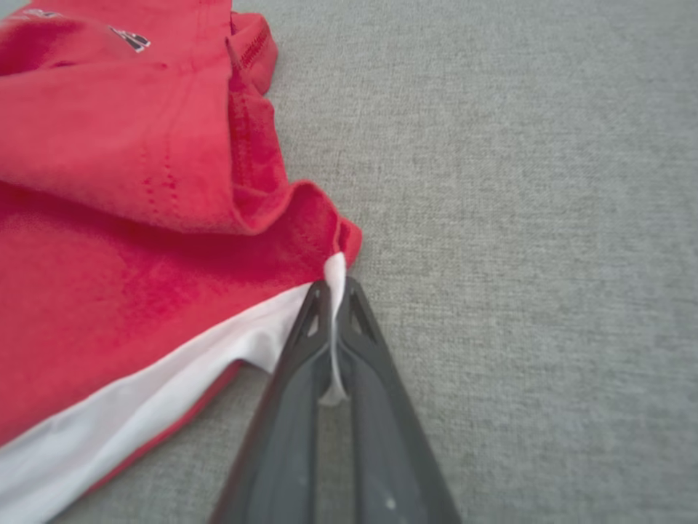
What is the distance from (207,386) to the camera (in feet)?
0.298

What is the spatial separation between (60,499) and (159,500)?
2.6 centimetres

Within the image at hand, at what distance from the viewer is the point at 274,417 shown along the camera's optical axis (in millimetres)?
63

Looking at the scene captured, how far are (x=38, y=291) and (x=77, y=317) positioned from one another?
0.016m

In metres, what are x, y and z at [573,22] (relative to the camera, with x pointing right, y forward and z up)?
(0.104, 0.170, 0.111)

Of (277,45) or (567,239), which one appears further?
(277,45)

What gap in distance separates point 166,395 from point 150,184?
53 millimetres

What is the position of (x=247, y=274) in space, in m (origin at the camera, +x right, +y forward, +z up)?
(-0.030, 0.105, -0.004)

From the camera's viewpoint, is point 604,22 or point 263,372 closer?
point 263,372

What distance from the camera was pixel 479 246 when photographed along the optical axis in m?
0.110

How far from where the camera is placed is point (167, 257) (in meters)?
0.104

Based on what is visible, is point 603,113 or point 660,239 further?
point 603,113

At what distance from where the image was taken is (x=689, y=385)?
0.087 metres

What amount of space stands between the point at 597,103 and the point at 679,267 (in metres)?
0.070

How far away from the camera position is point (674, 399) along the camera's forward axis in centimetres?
8.6

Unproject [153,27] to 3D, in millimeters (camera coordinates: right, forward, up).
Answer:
(-102, 176, 122)

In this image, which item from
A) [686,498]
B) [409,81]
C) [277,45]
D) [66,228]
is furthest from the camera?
[277,45]

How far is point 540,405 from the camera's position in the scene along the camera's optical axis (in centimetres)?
8.8

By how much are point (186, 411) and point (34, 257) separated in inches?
2.68

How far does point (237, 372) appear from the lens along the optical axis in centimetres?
9.9

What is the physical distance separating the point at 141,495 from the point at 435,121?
0.152 metres

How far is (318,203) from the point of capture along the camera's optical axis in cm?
10.0

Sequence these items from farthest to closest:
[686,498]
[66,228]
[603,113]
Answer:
[603,113], [66,228], [686,498]
